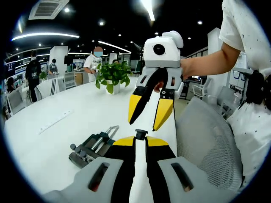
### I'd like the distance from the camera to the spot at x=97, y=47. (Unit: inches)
56.2 in

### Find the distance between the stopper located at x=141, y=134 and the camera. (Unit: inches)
4.7 in

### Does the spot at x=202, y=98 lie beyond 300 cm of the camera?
no

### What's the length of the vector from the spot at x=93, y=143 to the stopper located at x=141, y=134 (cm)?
22.0 cm

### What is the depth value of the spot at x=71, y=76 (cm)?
236.5 cm

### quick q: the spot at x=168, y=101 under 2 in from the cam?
no

